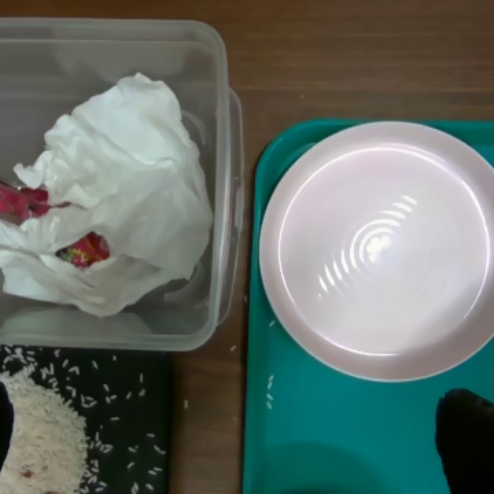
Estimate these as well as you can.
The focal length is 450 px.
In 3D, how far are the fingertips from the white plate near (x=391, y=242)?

10.6 inches.

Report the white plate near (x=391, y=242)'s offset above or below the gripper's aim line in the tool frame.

Down 2.7 inches.

